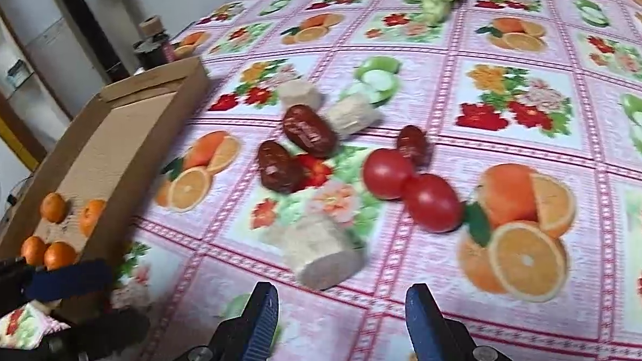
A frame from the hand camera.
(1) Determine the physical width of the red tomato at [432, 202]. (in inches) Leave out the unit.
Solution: 1
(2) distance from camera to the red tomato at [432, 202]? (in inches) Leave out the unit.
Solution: 7
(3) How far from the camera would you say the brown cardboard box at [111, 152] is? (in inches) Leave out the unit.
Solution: 13
